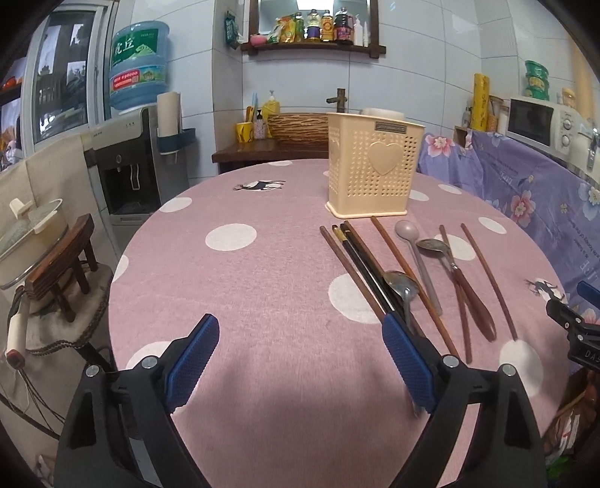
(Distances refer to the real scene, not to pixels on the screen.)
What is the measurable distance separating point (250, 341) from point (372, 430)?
0.114 meters

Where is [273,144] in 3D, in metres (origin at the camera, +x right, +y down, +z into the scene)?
(-0.118, -0.479, 0.941)

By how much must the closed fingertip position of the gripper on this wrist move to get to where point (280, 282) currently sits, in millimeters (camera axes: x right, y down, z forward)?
(-20, -5, 98)

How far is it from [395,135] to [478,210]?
1.034ft

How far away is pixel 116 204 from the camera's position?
0.748 metres

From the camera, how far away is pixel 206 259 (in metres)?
0.257

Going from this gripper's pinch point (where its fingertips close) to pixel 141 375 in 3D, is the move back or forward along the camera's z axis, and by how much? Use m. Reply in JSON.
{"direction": "back", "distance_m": 0.074}

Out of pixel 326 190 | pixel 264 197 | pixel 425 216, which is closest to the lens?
pixel 425 216

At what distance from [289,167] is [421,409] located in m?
0.594

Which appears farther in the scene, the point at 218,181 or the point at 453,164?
the point at 453,164

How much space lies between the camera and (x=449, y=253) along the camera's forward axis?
26.1 cm

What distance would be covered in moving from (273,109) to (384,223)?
1054 mm

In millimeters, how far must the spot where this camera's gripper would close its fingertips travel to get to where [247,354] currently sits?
66

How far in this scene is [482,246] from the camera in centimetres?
28.7

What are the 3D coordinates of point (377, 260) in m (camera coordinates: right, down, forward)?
(0.090, 0.010, 0.257)

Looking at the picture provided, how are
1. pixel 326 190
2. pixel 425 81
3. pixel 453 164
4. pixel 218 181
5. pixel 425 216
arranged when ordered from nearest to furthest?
pixel 425 216 → pixel 326 190 → pixel 218 181 → pixel 453 164 → pixel 425 81

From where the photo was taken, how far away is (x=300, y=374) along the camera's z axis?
148 mm

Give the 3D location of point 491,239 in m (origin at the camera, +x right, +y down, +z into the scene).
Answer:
(0.338, -0.023, 0.305)

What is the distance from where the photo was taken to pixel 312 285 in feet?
0.737

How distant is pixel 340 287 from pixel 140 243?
0.952ft

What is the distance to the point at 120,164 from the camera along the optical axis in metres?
0.640

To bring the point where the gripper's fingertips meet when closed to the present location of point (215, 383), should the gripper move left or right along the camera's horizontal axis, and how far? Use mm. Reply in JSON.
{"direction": "left", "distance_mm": 60}

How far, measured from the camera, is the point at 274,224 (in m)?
0.327

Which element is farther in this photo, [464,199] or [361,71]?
[361,71]

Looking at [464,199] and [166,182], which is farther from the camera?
[166,182]

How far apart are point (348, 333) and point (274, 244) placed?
150mm

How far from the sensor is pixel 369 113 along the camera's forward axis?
28.16 inches
